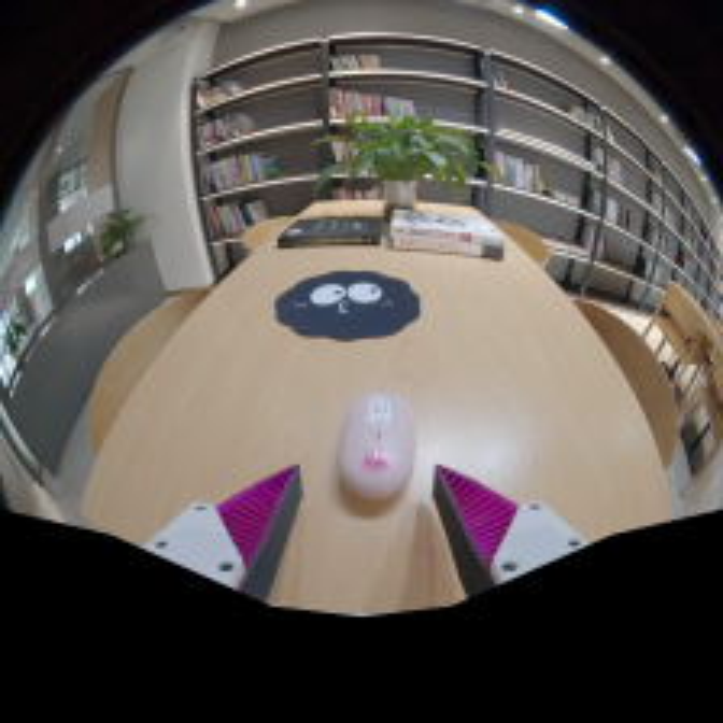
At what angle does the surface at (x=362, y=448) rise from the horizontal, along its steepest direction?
17 deg.
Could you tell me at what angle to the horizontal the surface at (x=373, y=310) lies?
2 deg.
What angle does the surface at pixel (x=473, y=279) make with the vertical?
90 deg.
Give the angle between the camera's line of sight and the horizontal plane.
42 deg.
